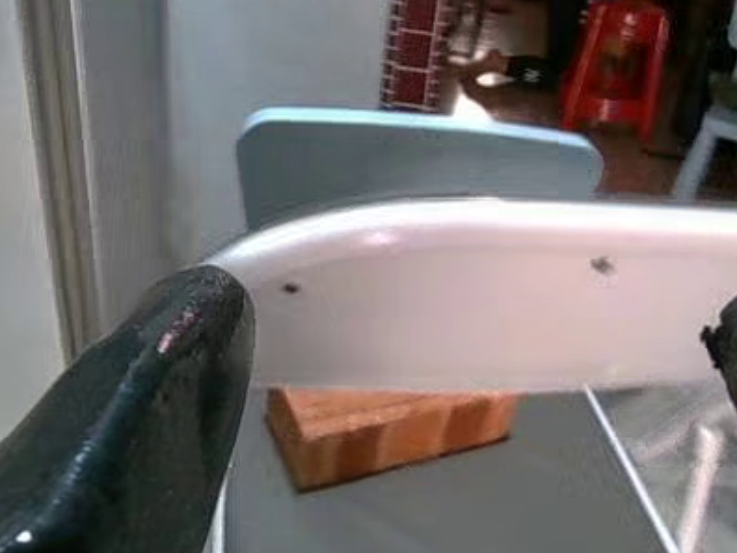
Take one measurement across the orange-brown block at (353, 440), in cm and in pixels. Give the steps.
True size: about 19.8 cm
Edge pixels: (273, 438), (491, 444)
Size in the image = sqrt((491 - 273)^2 + (444 - 438)^2) = 218 px
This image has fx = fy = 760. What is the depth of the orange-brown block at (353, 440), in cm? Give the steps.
Distance = focal length * true size / size in the image = 760 * 19.8 / 218 = 69.0 cm
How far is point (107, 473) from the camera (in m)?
0.062
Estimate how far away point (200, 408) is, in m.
0.079
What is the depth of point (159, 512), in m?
0.070
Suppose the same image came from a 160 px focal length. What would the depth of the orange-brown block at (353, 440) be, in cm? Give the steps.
Distance = focal length * true size / size in the image = 160 * 19.8 / 218 = 14.5 cm
